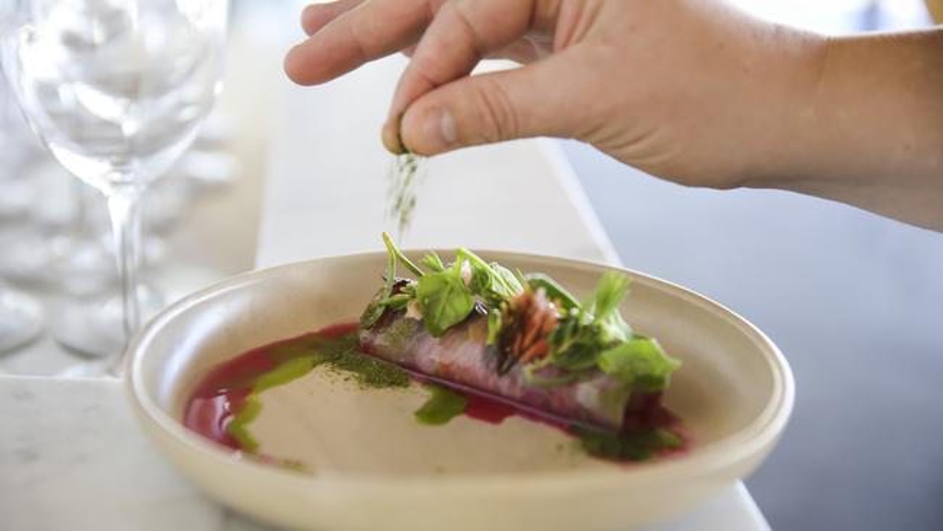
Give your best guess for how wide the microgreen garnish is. 38 millimeters
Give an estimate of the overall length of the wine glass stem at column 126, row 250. 75 millimeters
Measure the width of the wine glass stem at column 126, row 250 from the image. 10 millimeters
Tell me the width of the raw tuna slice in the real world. 28 millimeters
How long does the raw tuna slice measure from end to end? 106 millimeters
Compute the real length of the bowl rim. 200 millimeters
